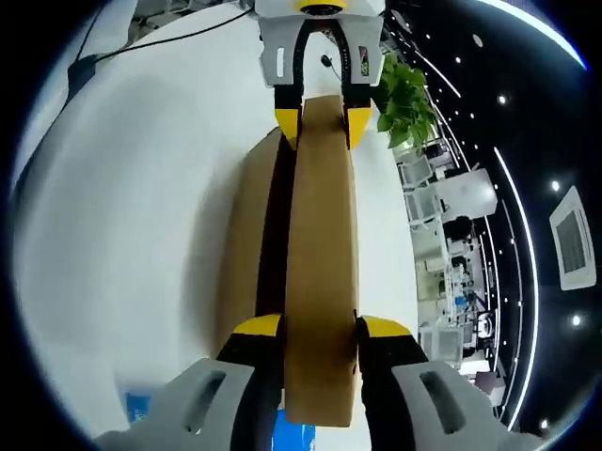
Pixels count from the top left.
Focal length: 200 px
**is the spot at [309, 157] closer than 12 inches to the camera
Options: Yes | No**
Yes

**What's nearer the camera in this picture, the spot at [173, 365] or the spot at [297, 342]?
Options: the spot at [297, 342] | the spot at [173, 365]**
the spot at [297, 342]

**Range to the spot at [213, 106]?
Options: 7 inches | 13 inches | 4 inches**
13 inches

